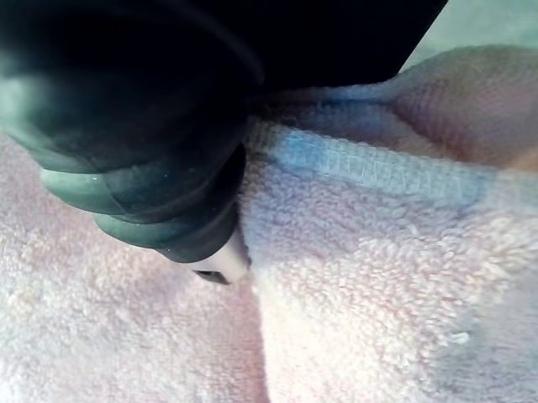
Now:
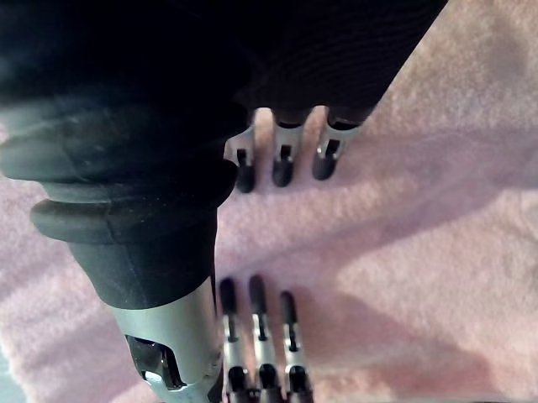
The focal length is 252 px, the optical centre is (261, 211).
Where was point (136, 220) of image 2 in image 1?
on the gripper
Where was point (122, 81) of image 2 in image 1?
on the gripper
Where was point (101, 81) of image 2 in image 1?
on the gripper
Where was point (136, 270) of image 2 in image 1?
on the gripper
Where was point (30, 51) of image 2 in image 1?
on the gripper
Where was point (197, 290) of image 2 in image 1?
on the gripper
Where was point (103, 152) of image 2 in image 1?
on the gripper
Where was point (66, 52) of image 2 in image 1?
on the gripper
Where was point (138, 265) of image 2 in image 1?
on the gripper
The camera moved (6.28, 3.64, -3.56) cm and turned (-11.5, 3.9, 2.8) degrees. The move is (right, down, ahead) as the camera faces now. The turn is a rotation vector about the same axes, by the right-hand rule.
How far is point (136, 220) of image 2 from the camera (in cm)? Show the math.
In image 1: it moves with the camera, so can't triangulate
Depth by eye ≈ 4.7 cm
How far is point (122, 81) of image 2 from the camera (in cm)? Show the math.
In image 1: it moves with the camera, so can't triangulate
Depth by eye ≈ 3.2 cm
